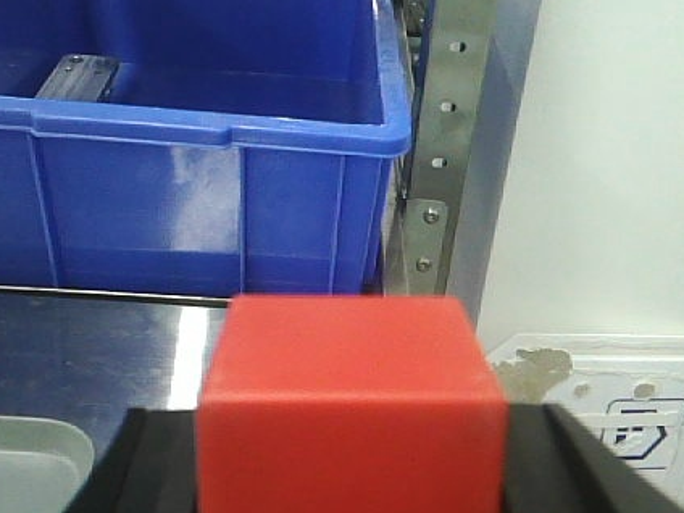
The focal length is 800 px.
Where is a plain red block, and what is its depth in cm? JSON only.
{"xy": [350, 433], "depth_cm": 8.0}
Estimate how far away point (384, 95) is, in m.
0.554
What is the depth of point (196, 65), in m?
0.953
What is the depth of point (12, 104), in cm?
49.9
